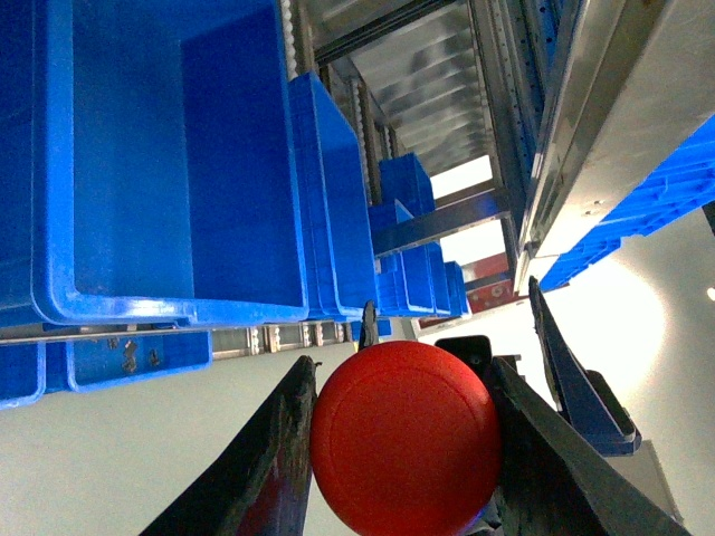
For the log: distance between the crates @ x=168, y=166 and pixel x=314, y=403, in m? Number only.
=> 0.608
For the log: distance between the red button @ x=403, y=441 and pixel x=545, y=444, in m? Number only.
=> 0.025
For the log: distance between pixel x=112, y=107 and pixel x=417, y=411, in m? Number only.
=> 0.591
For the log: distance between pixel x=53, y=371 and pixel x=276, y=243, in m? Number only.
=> 0.566
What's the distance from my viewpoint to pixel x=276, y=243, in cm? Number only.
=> 59.7
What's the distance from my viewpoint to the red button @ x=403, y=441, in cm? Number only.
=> 8.3
